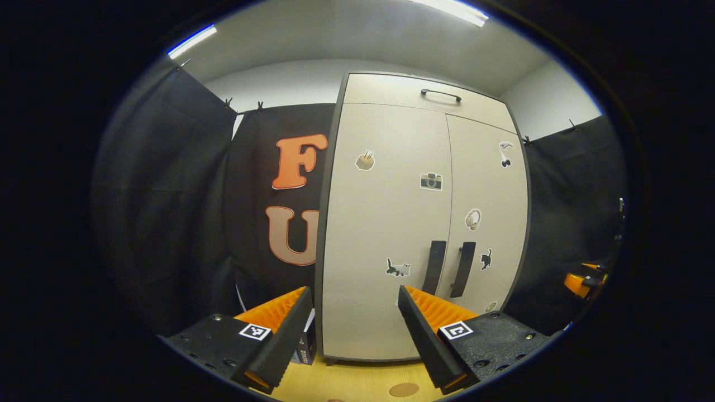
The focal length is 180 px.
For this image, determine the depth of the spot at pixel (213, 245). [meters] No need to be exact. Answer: It's 0.63 meters away.
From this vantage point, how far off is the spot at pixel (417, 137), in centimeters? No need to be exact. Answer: It's 35 centimeters away.
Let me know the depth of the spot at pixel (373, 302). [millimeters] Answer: It's 315 millimeters away.
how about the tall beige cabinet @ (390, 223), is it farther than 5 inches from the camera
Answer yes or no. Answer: yes
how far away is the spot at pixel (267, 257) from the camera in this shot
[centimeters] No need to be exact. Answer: Estimated at 77 centimeters.
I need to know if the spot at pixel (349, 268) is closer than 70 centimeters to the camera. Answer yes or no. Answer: yes
